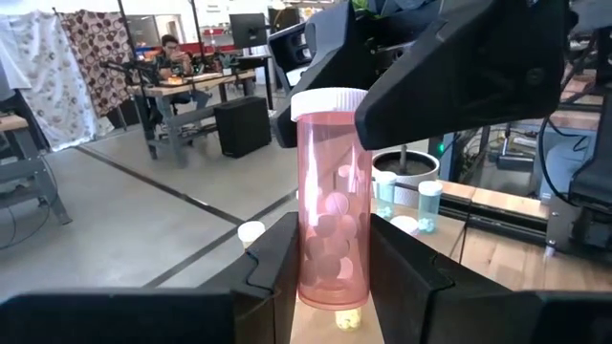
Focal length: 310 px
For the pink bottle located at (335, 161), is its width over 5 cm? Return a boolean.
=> false
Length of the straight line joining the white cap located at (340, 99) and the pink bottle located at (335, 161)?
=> 1.8 cm
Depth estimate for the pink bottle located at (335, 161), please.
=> 9.3 cm
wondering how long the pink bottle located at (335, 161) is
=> 6.5 cm
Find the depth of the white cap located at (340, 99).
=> 9.0 cm
